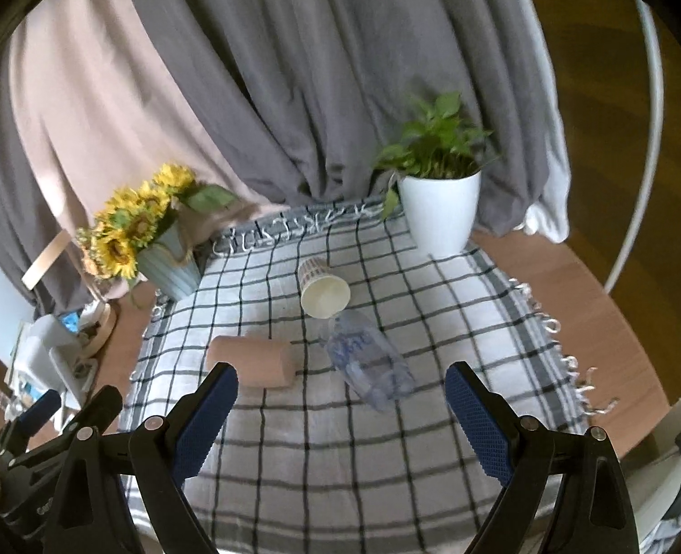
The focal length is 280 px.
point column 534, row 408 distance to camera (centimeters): 24
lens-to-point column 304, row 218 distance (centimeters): 61
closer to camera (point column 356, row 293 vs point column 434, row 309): point column 434, row 309
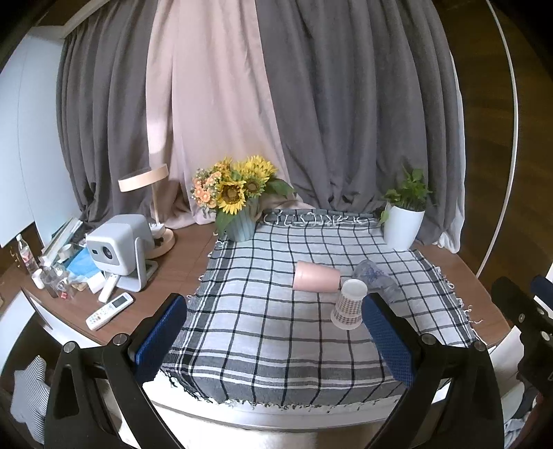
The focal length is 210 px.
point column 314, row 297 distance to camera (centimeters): 49
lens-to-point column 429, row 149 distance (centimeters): 54
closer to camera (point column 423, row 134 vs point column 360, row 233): point column 423, row 134
